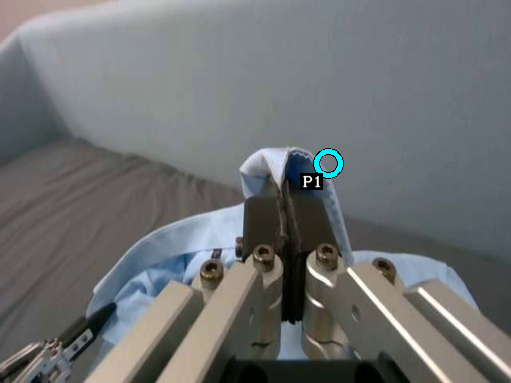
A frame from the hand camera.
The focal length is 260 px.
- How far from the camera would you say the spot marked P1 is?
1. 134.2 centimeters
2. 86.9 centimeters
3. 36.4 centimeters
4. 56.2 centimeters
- 4. 56.2 centimeters
